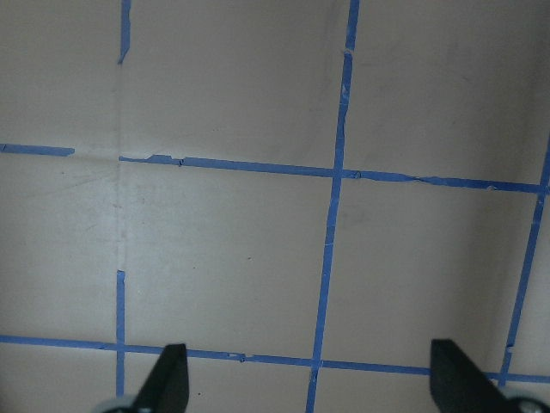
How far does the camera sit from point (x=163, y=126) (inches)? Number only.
17.6
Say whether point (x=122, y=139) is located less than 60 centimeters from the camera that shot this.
Yes
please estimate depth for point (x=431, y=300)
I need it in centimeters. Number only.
48.4
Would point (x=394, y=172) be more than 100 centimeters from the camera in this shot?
No
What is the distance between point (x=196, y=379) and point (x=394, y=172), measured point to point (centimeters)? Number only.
35.4
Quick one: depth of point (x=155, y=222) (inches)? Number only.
18.5
